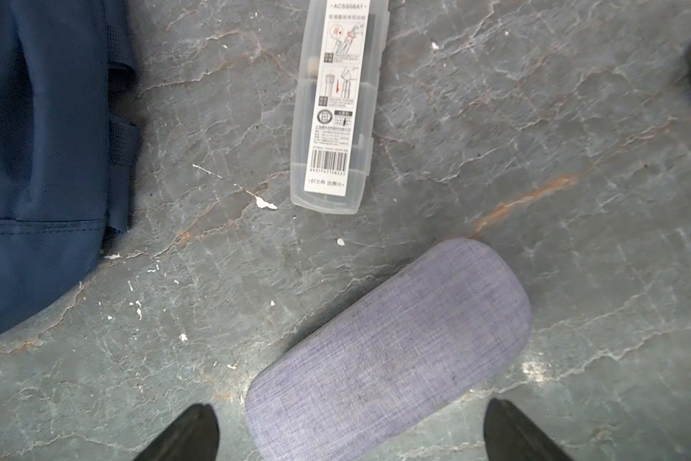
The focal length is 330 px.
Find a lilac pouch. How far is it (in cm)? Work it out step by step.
Pixel: (435, 332)
Edge pixels: (257, 446), (515, 277)
Size in pixels = sqrt((515 - 257)^2 + (446 - 277)^2) = 308 px
Physical size ≈ 15.6 cm
Depth = focal length * physical size / size in pixels = 330 * 15.6 / 308 = 16.7 cm
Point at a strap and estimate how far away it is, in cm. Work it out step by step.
Pixel: (123, 133)
Edge pixels: (123, 231), (125, 122)
Size in pixels = sqrt((125 - 123)^2 + (231 - 122)^2) = 109 px
Physical size ≈ 6.8 cm
Depth = focal length * physical size / size in pixels = 330 * 6.8 / 109 = 20.6 cm
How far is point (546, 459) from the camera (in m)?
0.068
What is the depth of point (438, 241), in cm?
18.8
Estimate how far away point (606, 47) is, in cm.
16.8
